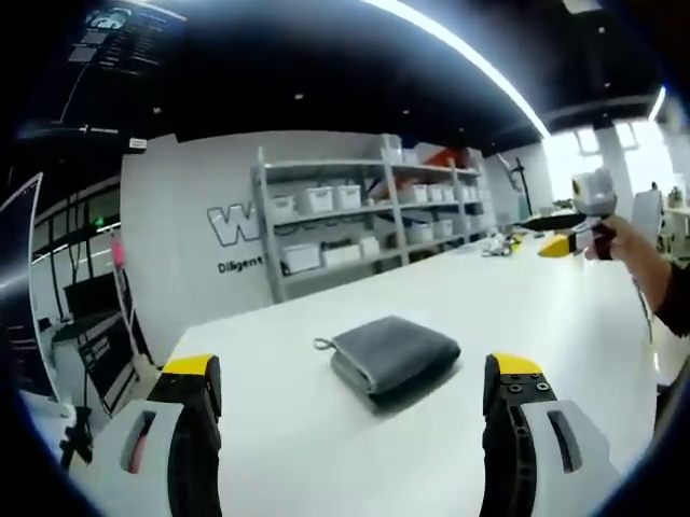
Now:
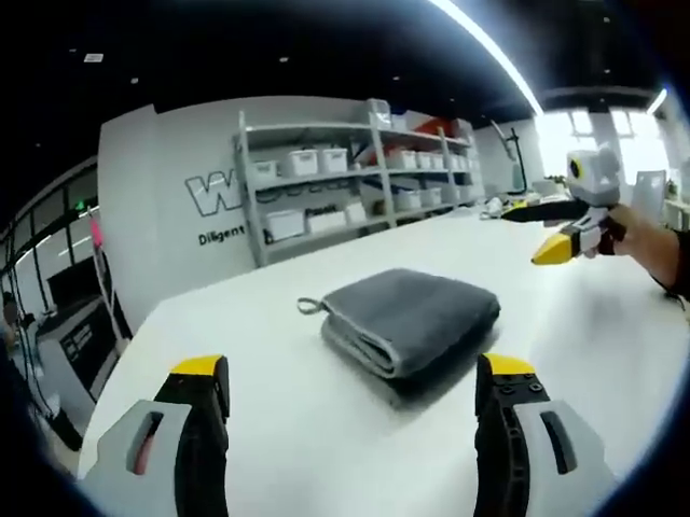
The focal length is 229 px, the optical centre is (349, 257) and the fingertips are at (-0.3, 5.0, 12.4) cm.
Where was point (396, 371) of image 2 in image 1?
[372, 389]
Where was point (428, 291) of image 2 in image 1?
[407, 336]
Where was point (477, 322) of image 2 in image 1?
[434, 360]
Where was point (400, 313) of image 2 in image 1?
[384, 353]
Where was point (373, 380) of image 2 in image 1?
[363, 397]
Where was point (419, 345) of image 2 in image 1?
[390, 373]
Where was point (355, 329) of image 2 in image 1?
[352, 362]
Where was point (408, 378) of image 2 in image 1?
[380, 395]
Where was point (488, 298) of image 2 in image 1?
[446, 343]
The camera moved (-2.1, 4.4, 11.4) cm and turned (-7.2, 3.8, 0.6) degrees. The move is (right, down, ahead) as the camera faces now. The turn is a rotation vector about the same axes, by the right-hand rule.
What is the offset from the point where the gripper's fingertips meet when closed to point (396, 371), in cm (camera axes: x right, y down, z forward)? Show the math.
In image 1: (372, 389)
Lens distortion: large, but it has little effect on this depth
Without the rotation = (372, 389) rotated by (7.2, -3.8, -0.6) degrees = (357, 352)
Shift in x = 357 − 396 = -39 px
Pixels from centre = 357 − 349 = 8 px
Depth = (focal length × move right − pixels from centre × move ahead) / shift = (229 × (-2.1) − 8 × 11.4) / (-39) = (-480.9 − 91.2) / (-39) = -572.1 / (-39) = 14.7 cm
Right of the camera ≈ 3.4 cm
Down from the camera ≈ 8.1 cm
Offset = (right, down, depth) − fingertips = (3.4, 8.1, 14.7) − (-0.3, 5.0, 12.4) = (3.7, 3.1, 2.3) cm
Between the fingers? no
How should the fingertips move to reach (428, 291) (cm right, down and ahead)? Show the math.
In image 1: (407, 336)
Lens distortion: small
Without the rotation = (407, 336) rotated by (7.2, -3.8, -0.6) degrees = (390, 304)
Shift in x = 390 − 428 = -38 px
Pixels from centre = 390 − 349 = 41 px
Depth = (focal length × move right − pixels from centre × move ahead) / shift = (229 × (-2.1) − 41 × 11.4) / (-38) = (-480.9 − 467.4) / (-38) = -948.3 / (-38) = 25.0 cm
Right of the camera ≈ 9.1 cm
Down from the camera ≈ 3.8 cm
Offset = (right, down, depth) − fingertips = (9.1, 3.8, 25.0) − (-0.3, 5.0, 12.4) = (9.4, -1.2, 12.6) cm
Between the fingers? no
